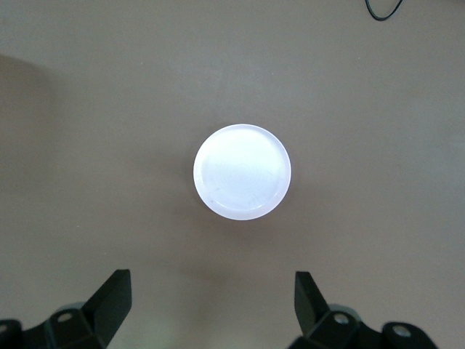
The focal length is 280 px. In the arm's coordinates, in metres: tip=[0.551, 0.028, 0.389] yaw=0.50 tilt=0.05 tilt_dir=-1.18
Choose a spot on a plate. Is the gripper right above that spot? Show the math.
Plate: pixel (242, 171)
Spot straight below the gripper: (227, 173)
Gap right in the image: about 0.029 m
Gap up in the image: about 0.003 m
Image right, in the arm's axes = (cos(yaw), sin(yaw)) = (cos(0.50), sin(0.50)) = (0.878, 0.479)
Image up, in the arm's axes = (-sin(yaw), cos(yaw)) = (-0.479, 0.878)
Move = gap right * image right + gap up * image up = 0.029 * (0.878, 0.479) + 0.003 * (-0.479, 0.878) = (0.024, 0.017) m
New position = tip + move = (0.551, 0.028) + (0.024, 0.017) = (0.575, 0.045) m
Distance to move = sqrt(0.024^2 + 0.017^2) = 0.029 m
Lined up (within 0.02 m)? 0.029 >= 0.02, so no
